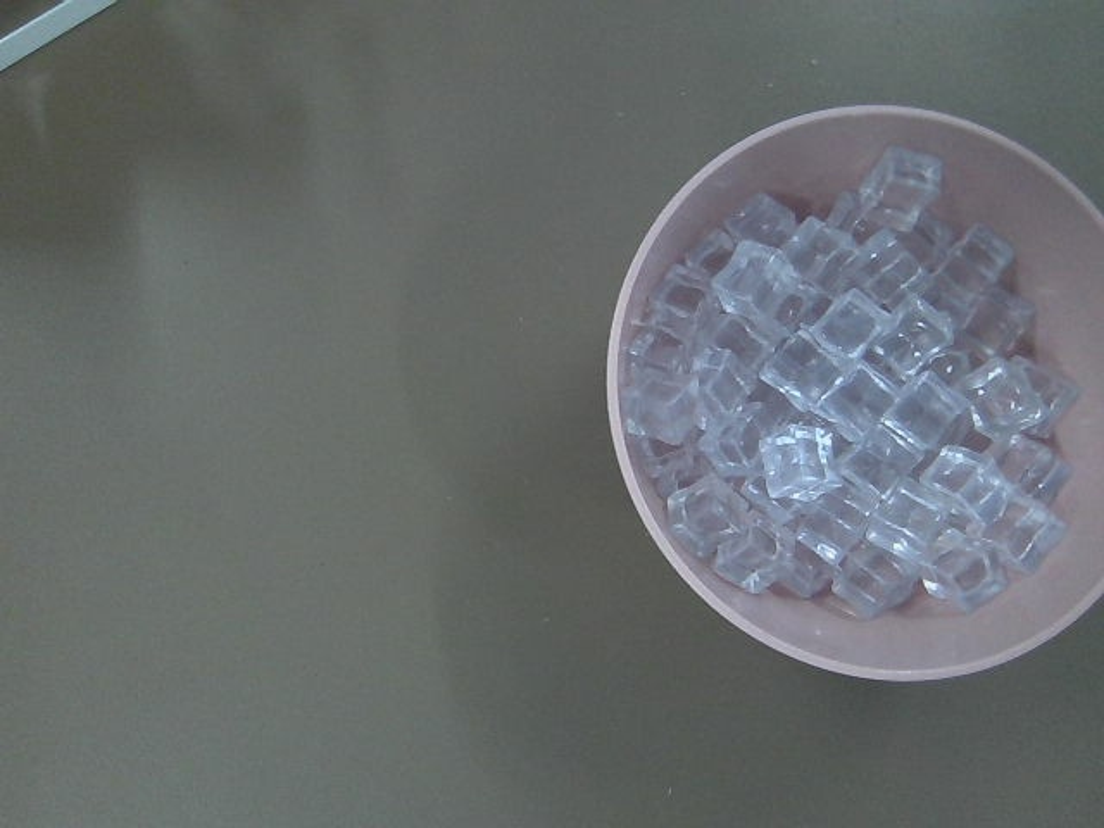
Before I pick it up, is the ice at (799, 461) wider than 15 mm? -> Yes
